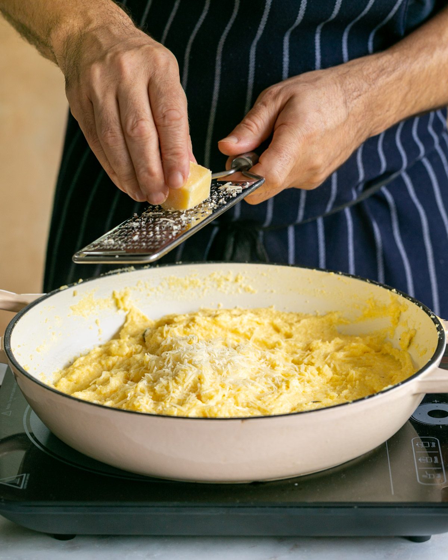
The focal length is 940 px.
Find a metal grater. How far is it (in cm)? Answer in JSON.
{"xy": [168, 222], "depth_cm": 67.2}
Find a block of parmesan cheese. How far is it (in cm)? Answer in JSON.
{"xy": [190, 190], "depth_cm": 66.7}
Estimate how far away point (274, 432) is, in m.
0.567
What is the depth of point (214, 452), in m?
0.572
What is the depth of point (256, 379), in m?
0.672
